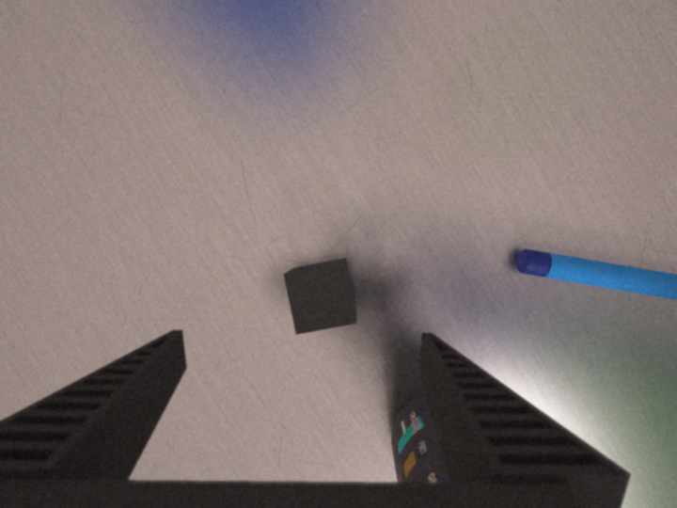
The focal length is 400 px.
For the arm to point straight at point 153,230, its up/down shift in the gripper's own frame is 0.5 in up.
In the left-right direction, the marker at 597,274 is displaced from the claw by 5.6 in to the right.
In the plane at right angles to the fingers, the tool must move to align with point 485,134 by 3.5 in to the right and 2.4 in up.
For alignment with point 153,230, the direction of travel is left.
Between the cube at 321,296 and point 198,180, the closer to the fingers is the cube at 321,296.
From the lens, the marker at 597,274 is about 8.0 in away.
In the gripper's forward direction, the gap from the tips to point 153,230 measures 4.2 in.
